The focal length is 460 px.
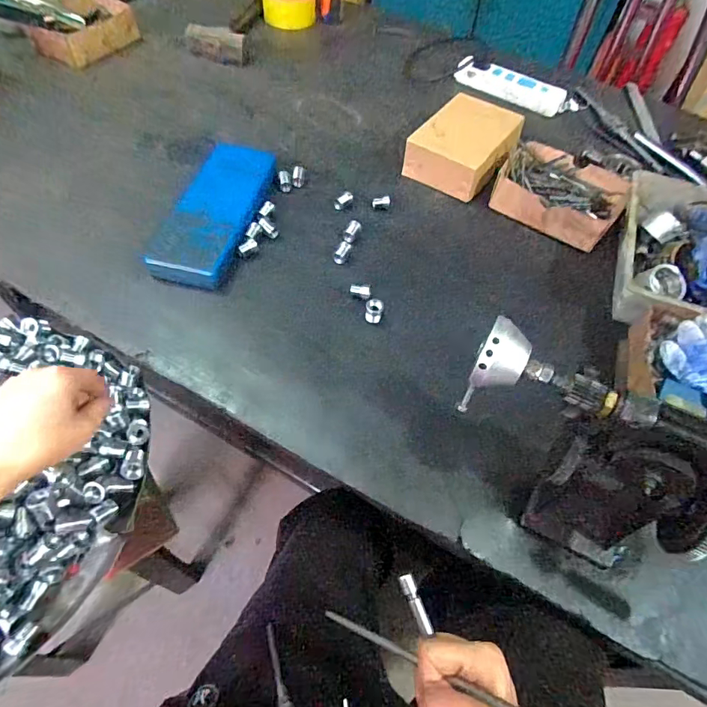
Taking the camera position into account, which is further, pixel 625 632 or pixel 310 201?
pixel 310 201

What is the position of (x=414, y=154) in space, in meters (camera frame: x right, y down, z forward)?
(0.090, -0.294, 0.675)

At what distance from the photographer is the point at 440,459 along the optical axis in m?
0.441

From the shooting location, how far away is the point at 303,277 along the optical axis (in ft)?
1.868

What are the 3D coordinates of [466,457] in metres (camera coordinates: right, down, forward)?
(0.109, 0.100, 0.438)

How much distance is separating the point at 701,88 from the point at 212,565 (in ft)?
7.031

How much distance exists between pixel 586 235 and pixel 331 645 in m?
0.588

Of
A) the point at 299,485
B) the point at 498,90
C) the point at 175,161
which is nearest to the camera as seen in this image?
the point at 175,161

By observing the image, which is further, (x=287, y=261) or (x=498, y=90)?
(x=498, y=90)

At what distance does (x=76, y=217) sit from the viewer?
0.584 m

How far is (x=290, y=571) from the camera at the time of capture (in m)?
0.519

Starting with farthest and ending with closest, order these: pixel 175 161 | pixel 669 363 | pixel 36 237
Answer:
pixel 175 161 > pixel 36 237 > pixel 669 363

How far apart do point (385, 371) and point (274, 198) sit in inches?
12.46

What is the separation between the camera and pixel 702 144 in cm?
79.0

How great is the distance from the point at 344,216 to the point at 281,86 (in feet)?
1.192

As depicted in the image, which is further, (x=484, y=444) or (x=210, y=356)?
(x=210, y=356)

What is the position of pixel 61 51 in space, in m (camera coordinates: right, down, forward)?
(-0.507, -0.524, 0.790)

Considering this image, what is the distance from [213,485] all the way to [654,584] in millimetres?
804

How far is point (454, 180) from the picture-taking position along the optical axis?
658mm

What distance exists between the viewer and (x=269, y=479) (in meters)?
0.989

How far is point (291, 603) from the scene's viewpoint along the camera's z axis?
49.1cm

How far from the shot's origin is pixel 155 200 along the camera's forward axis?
0.600 meters

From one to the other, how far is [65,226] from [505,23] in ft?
4.104
